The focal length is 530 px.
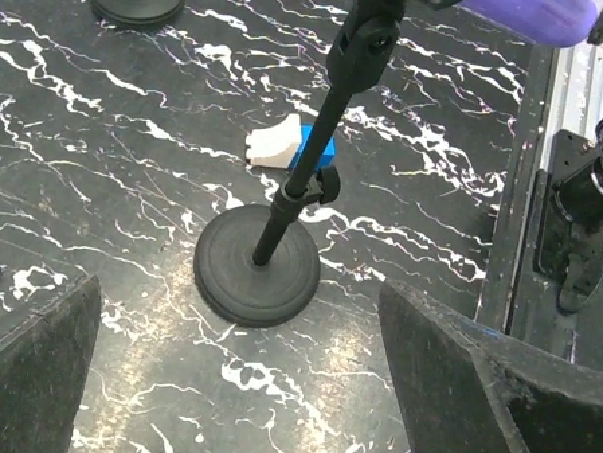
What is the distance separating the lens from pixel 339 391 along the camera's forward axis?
0.46m

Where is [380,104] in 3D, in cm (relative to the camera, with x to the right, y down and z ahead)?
(8.8, -13.8, 60.6)

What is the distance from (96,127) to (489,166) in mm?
426

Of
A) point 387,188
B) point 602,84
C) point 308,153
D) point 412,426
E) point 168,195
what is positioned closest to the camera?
point 412,426

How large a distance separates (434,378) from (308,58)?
545 mm

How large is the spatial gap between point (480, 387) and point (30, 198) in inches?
17.92

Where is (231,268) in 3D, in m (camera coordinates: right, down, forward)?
(-0.062, 0.037, 0.465)

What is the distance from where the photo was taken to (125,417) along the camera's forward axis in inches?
15.71

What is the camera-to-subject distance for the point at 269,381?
0.44 meters

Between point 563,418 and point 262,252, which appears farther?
point 262,252

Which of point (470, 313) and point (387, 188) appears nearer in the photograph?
point (470, 313)

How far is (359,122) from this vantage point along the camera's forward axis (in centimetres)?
58.6

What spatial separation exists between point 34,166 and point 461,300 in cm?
42.5

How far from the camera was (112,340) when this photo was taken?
0.42 metres

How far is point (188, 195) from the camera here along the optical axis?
0.49 metres

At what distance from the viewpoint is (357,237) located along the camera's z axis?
0.53m

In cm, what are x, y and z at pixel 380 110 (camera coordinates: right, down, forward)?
(8.8, -13.0, 60.2)

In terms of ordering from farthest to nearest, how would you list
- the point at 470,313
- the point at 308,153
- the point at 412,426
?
the point at 470,313 > the point at 308,153 > the point at 412,426

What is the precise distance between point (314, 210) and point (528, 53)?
1.298ft

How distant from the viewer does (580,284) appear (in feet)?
1.83

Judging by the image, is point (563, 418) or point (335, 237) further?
point (335, 237)

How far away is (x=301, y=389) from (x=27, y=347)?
0.37 metres

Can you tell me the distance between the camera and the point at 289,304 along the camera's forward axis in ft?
1.53
